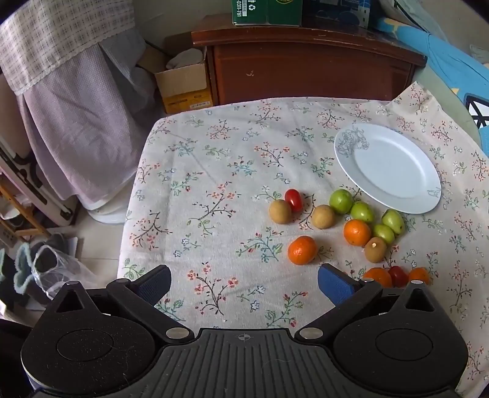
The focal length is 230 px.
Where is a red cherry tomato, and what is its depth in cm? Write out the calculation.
Location: (292, 197)
Opposite edges: (287, 190), (301, 210)
Span in pixels = sqrt((301 - 287)^2 + (210 - 190)^2) = 24 px
Actual span ≈ 3.0 cm
Distance = focal length * actual span / span in pixels = 230 * 3.0 / 24 = 28.8 cm
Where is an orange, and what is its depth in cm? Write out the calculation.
Location: (301, 252)
Opposite edges: (290, 260), (314, 241)
Span in pixels = sqrt((314 - 290)^2 + (260 - 241)^2) = 31 px
Actual span ≈ 3.2 cm
Distance = focal length * actual span / span in pixels = 230 * 3.2 / 31 = 23.7 cm
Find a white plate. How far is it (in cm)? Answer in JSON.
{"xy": [379, 159], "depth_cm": 32.7}
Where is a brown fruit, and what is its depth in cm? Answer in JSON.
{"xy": [374, 250], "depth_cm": 22.0}
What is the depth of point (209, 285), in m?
0.230
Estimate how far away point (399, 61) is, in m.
0.327
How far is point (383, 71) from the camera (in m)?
0.357
